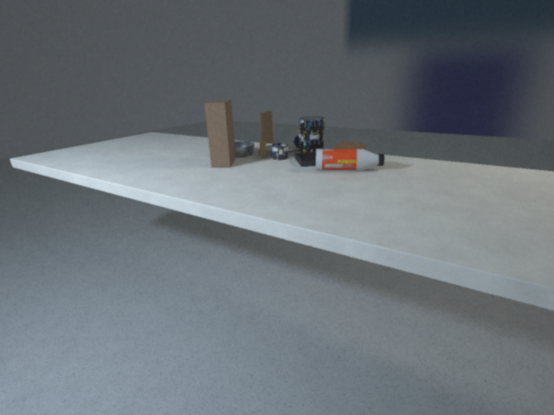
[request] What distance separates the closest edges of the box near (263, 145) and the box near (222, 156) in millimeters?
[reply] 72
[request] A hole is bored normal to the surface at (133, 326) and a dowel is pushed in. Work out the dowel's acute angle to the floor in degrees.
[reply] 90
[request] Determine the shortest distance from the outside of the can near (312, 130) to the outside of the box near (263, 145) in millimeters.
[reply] 103
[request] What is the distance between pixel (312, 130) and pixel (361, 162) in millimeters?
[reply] 210
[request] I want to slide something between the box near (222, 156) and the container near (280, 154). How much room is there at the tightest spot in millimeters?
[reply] 107
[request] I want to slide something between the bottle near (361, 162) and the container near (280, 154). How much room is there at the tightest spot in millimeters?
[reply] 115
